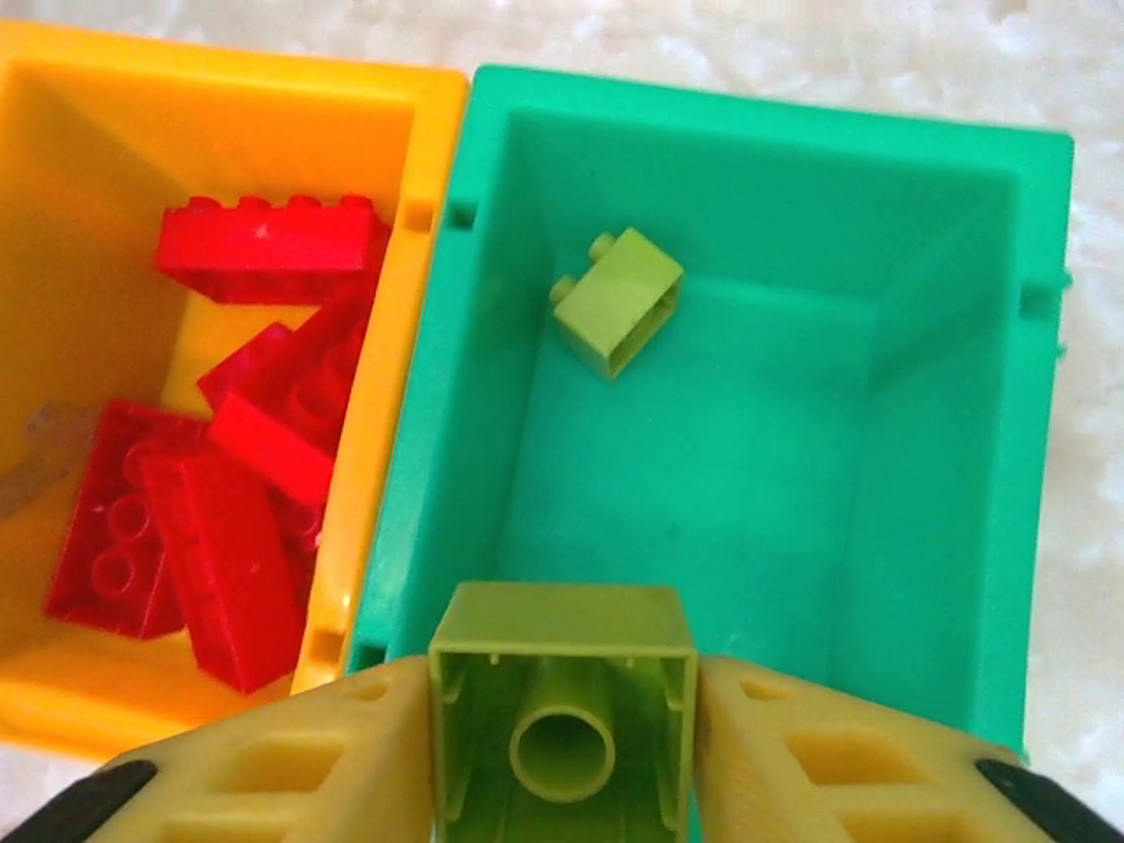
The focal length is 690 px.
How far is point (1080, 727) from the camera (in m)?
0.19
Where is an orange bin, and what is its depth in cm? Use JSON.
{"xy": [106, 104], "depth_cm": 16.9}
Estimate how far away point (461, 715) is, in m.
0.09
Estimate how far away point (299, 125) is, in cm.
16.4
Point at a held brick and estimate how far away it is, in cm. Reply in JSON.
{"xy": [562, 677], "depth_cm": 8.7}
